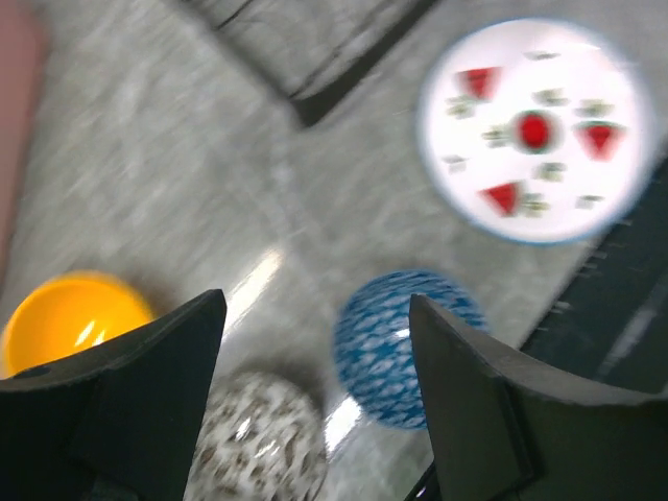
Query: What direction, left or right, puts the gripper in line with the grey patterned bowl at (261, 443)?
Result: Left
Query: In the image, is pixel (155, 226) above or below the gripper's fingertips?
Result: Above
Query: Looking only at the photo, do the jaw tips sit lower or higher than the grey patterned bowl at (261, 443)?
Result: Higher
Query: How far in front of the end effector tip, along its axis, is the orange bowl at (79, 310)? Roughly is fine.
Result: 9cm
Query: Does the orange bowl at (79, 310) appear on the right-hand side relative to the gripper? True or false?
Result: False
